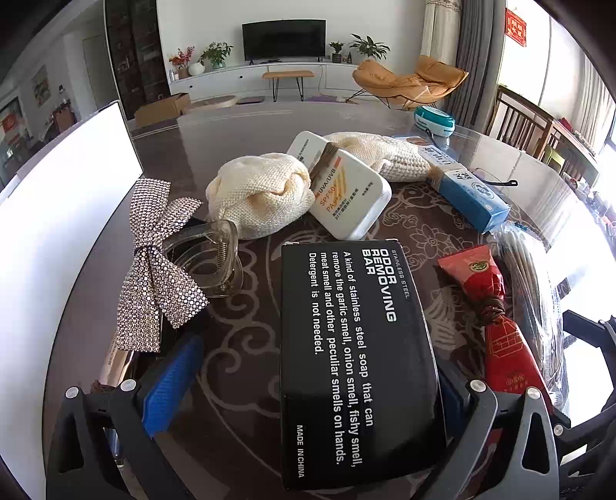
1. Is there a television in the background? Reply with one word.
Yes
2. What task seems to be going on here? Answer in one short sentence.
The gripper seems to be picking up or placing a black box at the table.
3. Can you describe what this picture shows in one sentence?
A gripper is at a dark, patterned table scattered with small household items, including a black box, a sparkly bow and cream fabric bundles, with a living room behind it.
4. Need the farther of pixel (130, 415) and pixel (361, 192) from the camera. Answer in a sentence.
Pixel (361, 192) is the more distant one.
